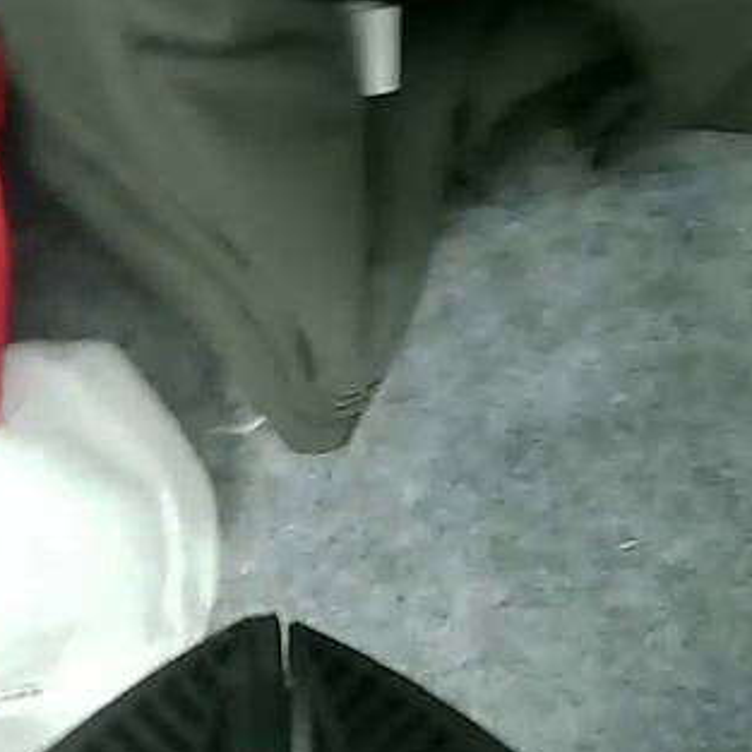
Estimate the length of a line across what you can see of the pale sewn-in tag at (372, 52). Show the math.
True size ≈ 1.4 cm
Opposite edges: (372, 1), (372, 97)
Size in the image = 97 - 1 = 96 px
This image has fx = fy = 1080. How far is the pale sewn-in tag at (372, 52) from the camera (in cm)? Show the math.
Distance = focal length * true size / size in the image = 1080 * 1.4 / 96 = 15.8 cm
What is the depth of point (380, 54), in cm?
17.4
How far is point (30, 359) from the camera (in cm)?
19.7
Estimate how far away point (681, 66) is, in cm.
17.1
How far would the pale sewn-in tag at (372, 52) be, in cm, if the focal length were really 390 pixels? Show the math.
Distance = focal length * true size / size in the image = 390 * 1.4 / 96 = 5.7 cm
